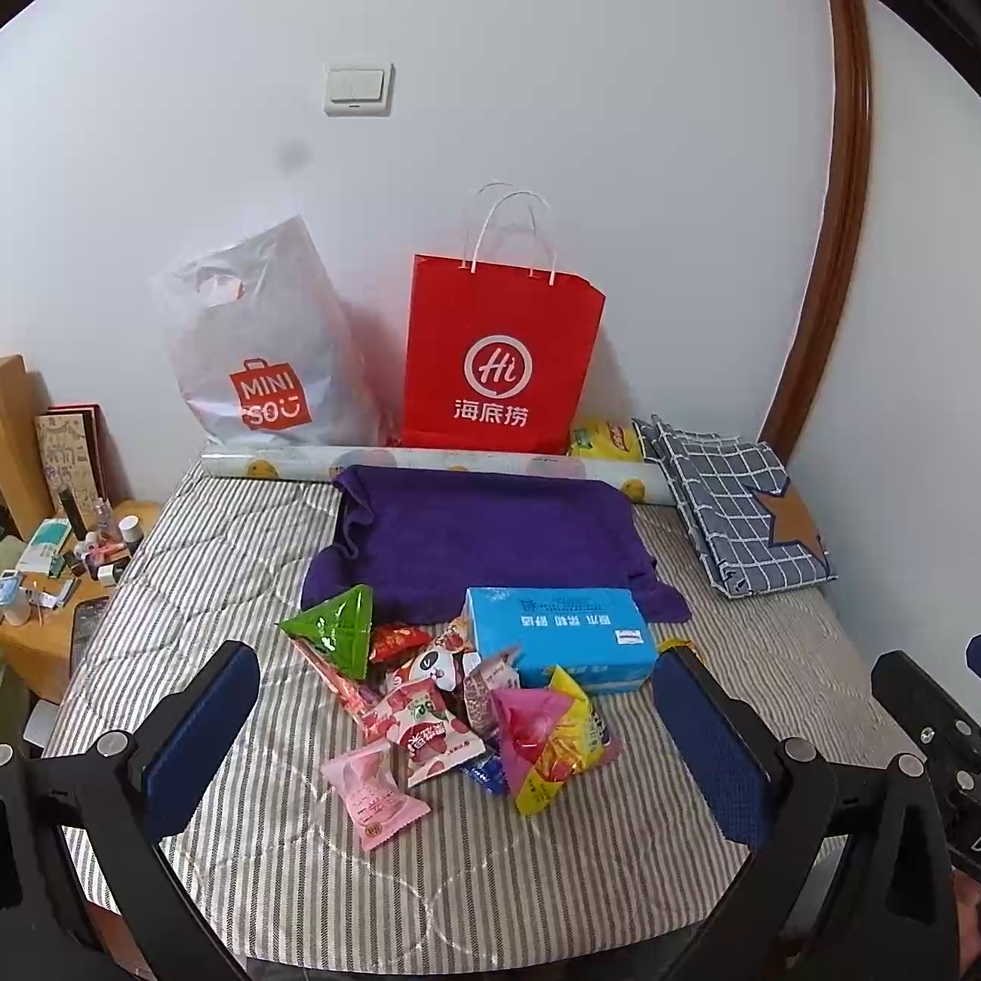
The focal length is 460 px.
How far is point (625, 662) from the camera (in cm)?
34.5
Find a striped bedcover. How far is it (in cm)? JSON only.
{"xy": [222, 604], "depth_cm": 40.3}
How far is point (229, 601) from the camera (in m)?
0.408
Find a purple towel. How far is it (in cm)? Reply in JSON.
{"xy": [486, 529], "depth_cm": 53.9}
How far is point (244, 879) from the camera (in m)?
0.213
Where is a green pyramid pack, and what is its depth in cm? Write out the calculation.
Location: (335, 627)
Opposite edges: (322, 602), (359, 681)
Span in pixels = √((359 - 322)² + (681 - 602)²) = 87 px
Actual span ≈ 6.8 cm
Distance from the camera = focal length × actual span / span in pixels = 460 × 6.8 / 87 = 36.0 cm
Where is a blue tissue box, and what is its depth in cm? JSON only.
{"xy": [561, 635], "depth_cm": 35.5}
